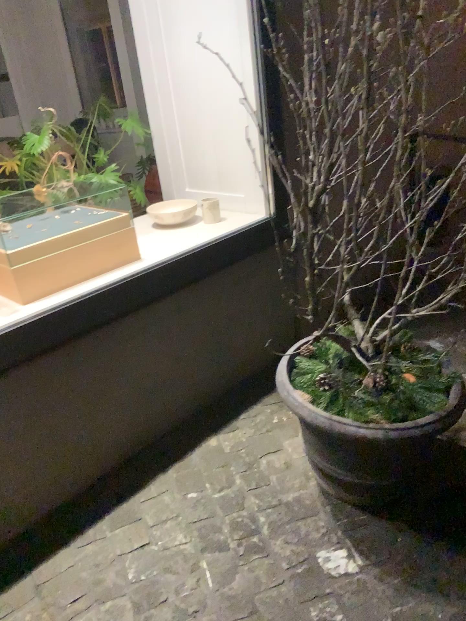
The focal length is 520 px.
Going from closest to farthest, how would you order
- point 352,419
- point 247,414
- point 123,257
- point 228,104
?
point 352,419 < point 123,257 < point 247,414 < point 228,104

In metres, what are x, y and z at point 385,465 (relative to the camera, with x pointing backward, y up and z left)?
(-1.55, -0.48, -0.46)

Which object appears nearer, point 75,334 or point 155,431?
point 75,334

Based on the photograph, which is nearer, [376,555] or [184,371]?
[376,555]

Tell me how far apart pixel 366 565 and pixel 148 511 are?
689 millimetres

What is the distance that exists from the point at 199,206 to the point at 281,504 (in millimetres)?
1378

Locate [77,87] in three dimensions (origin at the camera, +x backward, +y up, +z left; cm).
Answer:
(-215, 90, 64)

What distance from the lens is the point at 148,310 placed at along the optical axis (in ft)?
5.97

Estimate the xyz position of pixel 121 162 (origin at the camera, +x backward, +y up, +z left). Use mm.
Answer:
(-2945, 801, 627)

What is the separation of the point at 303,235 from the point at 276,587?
1023 millimetres

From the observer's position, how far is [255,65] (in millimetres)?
2051

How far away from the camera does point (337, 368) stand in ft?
5.29

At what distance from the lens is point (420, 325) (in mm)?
1858

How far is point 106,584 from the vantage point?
1463mm

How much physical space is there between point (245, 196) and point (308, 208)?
31.2 inches

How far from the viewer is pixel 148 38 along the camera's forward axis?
8.14ft

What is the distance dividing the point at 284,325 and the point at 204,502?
3.19 ft

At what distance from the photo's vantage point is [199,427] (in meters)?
2.05

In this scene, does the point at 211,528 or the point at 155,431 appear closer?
the point at 211,528

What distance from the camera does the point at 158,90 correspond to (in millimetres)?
2551

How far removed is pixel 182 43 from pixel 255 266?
108cm

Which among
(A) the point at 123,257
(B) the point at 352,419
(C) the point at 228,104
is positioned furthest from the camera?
(C) the point at 228,104

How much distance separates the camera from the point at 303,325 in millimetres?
2357
